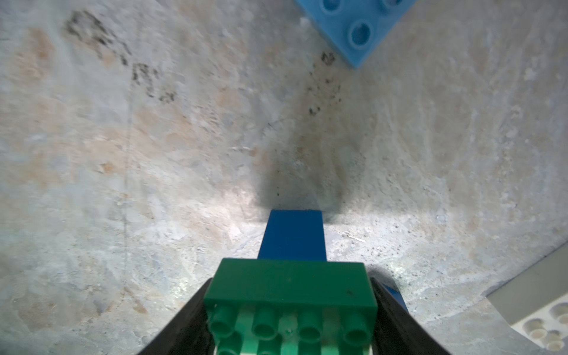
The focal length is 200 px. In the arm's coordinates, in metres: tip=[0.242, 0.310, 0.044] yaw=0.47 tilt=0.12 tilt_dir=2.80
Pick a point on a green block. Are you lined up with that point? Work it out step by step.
Green block: pixel (292, 266)
Spot straight below the gripper: (290, 288)
Offset right in the picture ≈ 0.001 m
Offset up in the picture ≈ 0.023 m
Picture right, in the arm's axes = (cos(yaw), sin(yaw)) = (cos(0.47), sin(0.47)) = (0.892, 0.453)
Picture up, in the arm's axes = (-sin(yaw), cos(yaw)) = (-0.453, 0.892)
Move = offset right × picture right + offset up × picture up = 0.001 × (0.892, 0.453) + 0.023 × (-0.453, 0.892) = (-0.010, 0.021) m
New position = tip + move = (0.242, 0.310) + (-0.010, 0.021) = (0.232, 0.331) m
Distance to move = √((-0.010)² + 0.021²) = 0.023 m
Lined up (within 0.02 m)? 0.023 ≥ 0.02, so no
